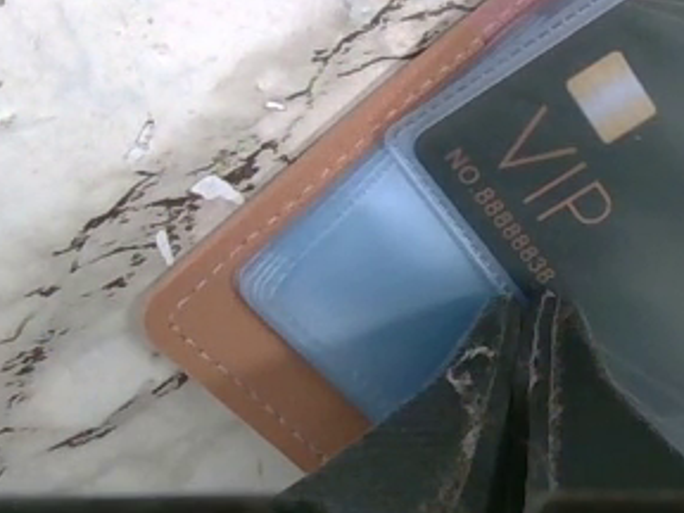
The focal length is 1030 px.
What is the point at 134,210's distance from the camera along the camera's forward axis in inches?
5.44

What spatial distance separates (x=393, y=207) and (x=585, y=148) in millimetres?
28

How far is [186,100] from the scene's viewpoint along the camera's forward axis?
135mm

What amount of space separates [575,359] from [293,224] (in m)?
0.05

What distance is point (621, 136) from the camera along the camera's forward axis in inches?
5.45

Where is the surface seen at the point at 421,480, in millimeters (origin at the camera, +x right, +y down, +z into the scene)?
(7, 18, 83)

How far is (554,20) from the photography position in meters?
0.14

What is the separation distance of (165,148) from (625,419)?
0.07 metres

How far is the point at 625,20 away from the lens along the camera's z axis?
135 mm

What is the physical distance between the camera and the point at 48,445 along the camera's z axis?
0.480 feet

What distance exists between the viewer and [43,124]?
0.13 meters

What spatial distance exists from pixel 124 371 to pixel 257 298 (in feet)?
0.06

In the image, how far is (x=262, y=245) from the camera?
0.14 metres

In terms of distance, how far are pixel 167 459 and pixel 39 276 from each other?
0.03 metres

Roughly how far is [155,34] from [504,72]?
44 mm

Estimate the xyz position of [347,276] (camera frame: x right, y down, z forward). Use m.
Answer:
(0.001, 0.003, 0.144)

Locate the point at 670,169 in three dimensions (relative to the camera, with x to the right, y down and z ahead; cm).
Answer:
(4.6, -1.2, 14.0)

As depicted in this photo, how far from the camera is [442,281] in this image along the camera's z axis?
14.5 centimetres
